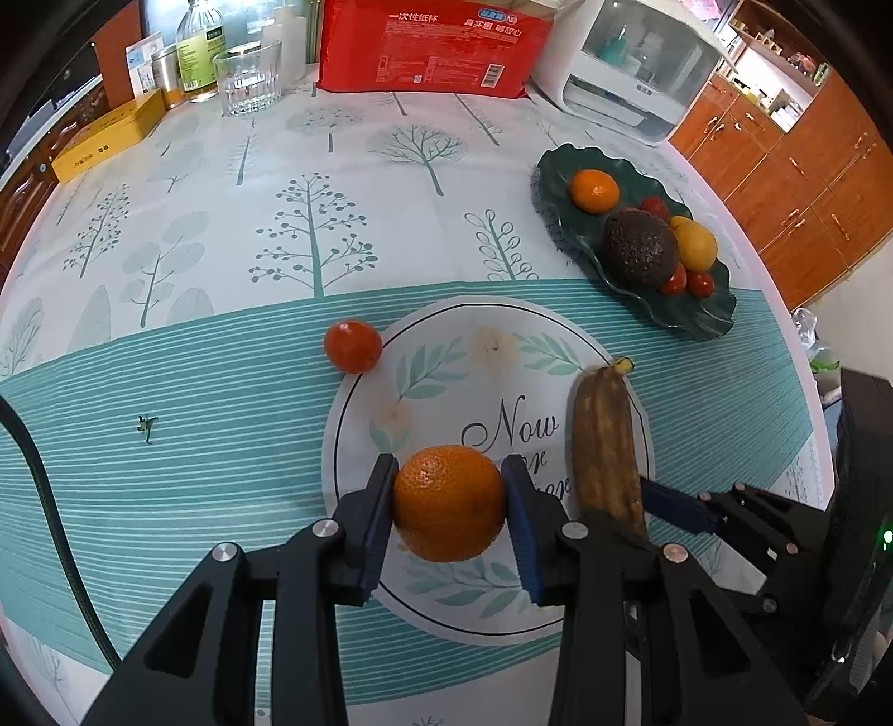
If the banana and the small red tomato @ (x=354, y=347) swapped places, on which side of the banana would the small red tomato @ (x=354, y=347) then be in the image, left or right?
Right.
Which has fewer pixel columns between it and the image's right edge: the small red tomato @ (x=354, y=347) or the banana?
The banana.
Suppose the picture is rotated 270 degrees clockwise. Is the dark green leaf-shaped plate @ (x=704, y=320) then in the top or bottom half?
Top.
